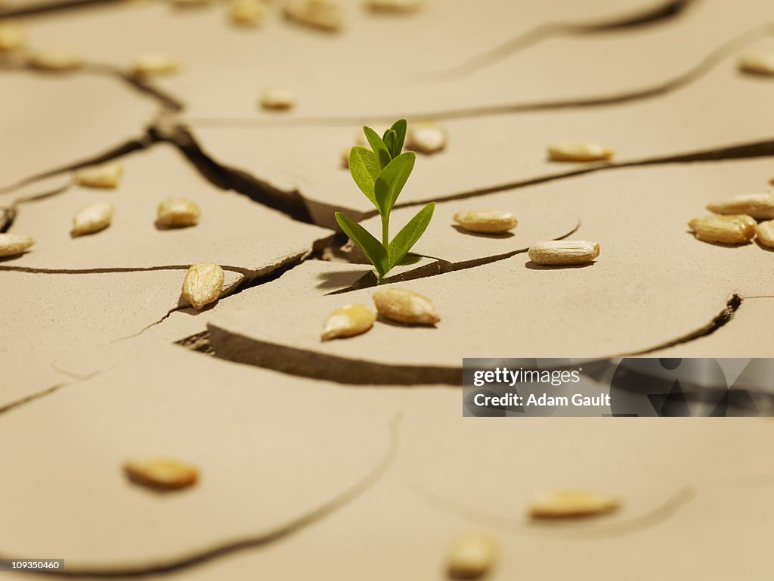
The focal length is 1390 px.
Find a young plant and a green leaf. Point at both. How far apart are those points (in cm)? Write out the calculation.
Young plant: at (384, 195), depth ≈ 19.1 cm
Green leaf: at (365, 243), depth ≈ 19.2 cm
Difference in the image plane ≈ 0.7 cm
Depth difference = 19.2 − 19.1 = 0.1 cm
Total distance = √(difference in the image plane² + depth difference²) = √(0.7² + 0.1²) = 0.7 cm
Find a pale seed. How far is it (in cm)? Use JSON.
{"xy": [572, 504], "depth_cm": 14.9}
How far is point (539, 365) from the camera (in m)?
0.170
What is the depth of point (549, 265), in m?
0.193
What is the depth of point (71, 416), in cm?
16.7
